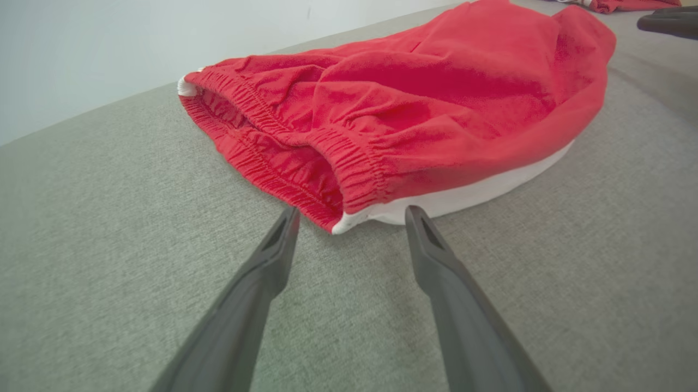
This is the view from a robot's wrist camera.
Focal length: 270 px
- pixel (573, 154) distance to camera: 16.9cm
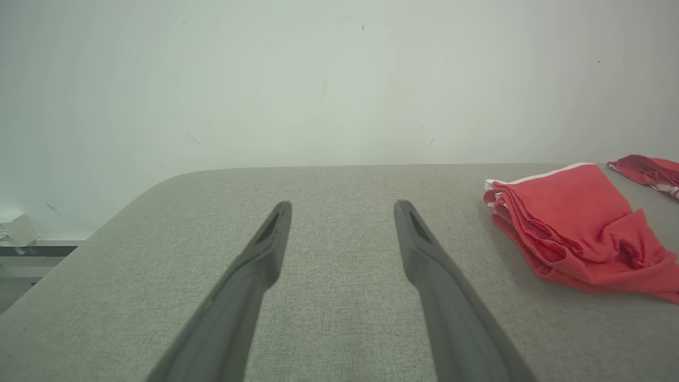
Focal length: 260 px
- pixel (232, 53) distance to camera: 54.3cm
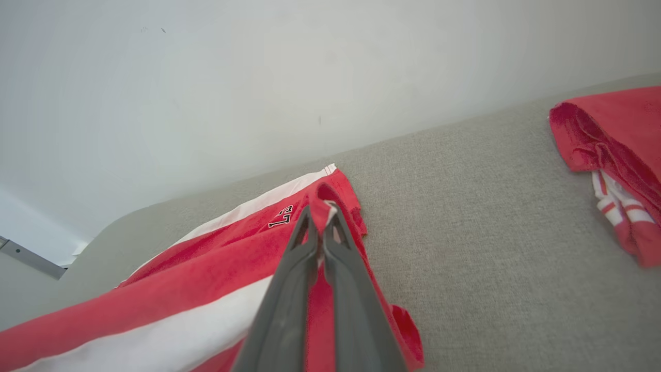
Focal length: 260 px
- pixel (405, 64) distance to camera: 41.5cm
